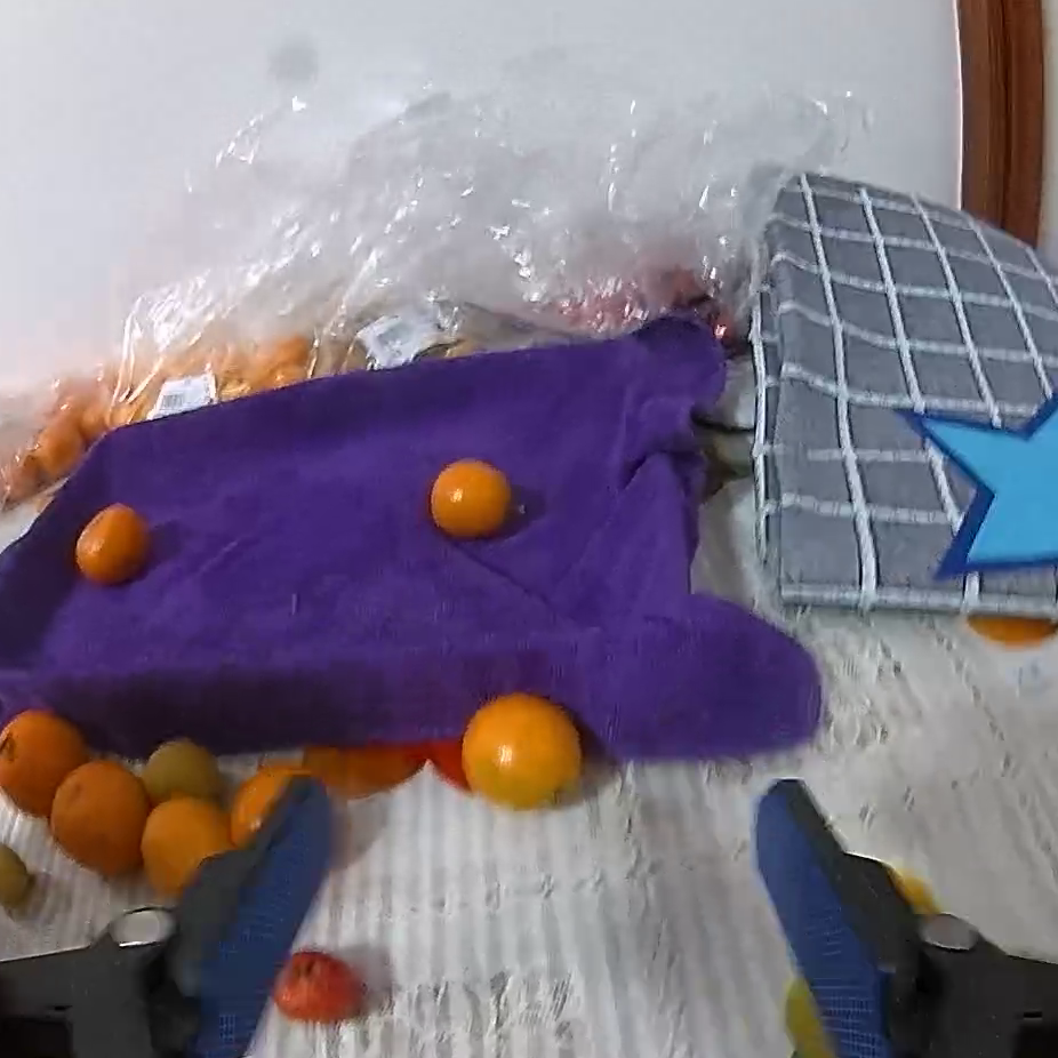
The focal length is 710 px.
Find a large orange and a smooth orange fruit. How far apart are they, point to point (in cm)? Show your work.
Large orange: pixel (102, 803), depth ≈ 19.4 cm
Smooth orange fruit: pixel (520, 746), depth ≈ 19.5 cm
Gap in the image plane ≈ 14.2 cm
Depth gap = 19.5 - 19.4 = 0.1 cm
Straight-line distance = √(gap in the image plane² + depth gap²) = √(14.2² + 0.1²) = 14.2 cm
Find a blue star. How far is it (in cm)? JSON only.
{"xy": [1054, 489], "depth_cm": 24.0}
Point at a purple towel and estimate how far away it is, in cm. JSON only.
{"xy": [298, 602], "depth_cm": 28.4}
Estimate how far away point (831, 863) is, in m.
0.086
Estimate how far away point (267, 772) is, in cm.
19.8
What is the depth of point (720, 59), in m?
0.398
